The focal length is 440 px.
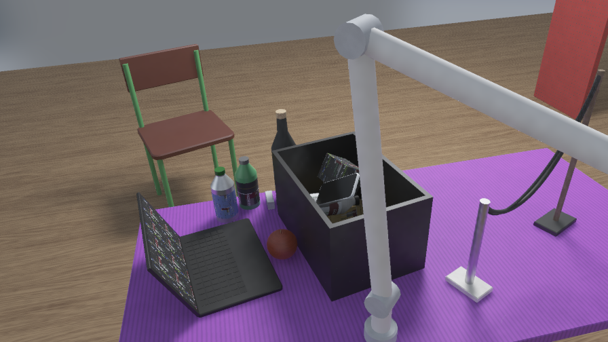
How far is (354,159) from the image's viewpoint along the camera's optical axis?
4.367 ft

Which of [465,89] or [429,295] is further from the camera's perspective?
[429,295]

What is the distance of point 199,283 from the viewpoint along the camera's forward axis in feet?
3.605

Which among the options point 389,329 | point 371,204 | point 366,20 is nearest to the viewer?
point 366,20

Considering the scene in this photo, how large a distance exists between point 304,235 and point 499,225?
22.15 inches

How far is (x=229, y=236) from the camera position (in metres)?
1.251

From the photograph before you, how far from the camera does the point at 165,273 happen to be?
97.1 cm

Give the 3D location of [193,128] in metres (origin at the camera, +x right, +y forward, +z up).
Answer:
(-0.605, 2.432, 0.233)

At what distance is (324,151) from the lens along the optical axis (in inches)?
50.76

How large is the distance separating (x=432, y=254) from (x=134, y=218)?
1.883 metres

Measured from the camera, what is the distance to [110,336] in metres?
1.834

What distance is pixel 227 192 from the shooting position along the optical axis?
4.180 ft

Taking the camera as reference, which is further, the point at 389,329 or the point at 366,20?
the point at 389,329

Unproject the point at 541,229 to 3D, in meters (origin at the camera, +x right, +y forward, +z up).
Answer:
(0.656, 1.223, -0.160)

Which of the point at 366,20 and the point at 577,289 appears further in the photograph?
the point at 577,289

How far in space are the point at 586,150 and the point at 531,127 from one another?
66mm

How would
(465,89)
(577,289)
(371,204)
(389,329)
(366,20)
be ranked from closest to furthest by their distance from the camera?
(465,89)
(366,20)
(371,204)
(389,329)
(577,289)

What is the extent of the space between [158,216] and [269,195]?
13.74 inches

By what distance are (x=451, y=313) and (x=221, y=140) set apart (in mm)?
1602

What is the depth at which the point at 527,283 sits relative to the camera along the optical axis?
41.83 inches

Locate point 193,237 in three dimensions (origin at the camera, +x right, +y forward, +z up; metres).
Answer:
(-0.311, 1.252, -0.189)

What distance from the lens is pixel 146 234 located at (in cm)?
100.5

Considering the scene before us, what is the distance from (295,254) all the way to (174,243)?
320 millimetres
